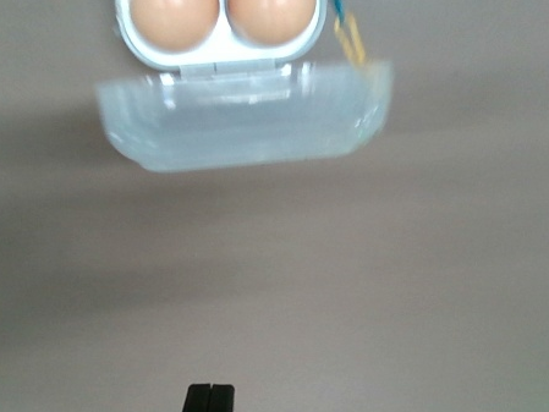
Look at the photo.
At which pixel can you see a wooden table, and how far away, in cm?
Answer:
not in the image
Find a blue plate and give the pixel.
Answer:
not in the image
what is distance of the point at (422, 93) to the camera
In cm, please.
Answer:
approx. 30.3 centimeters
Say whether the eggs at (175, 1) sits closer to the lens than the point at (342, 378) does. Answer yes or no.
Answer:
yes
